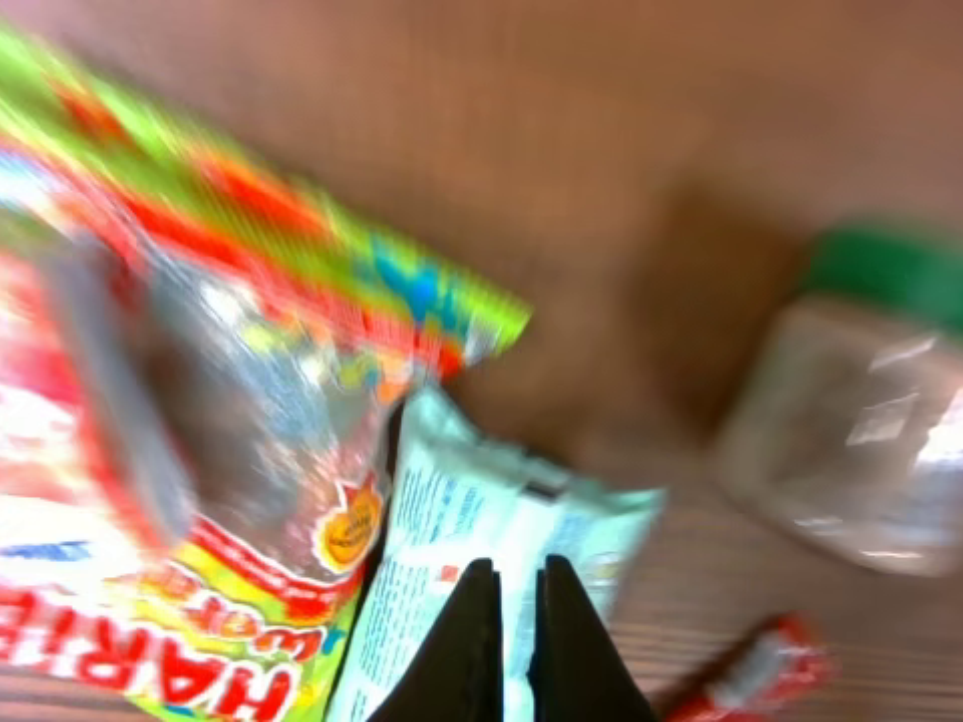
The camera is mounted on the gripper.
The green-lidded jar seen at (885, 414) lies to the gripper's right.
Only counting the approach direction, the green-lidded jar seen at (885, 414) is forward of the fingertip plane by 6.5 centimeters.
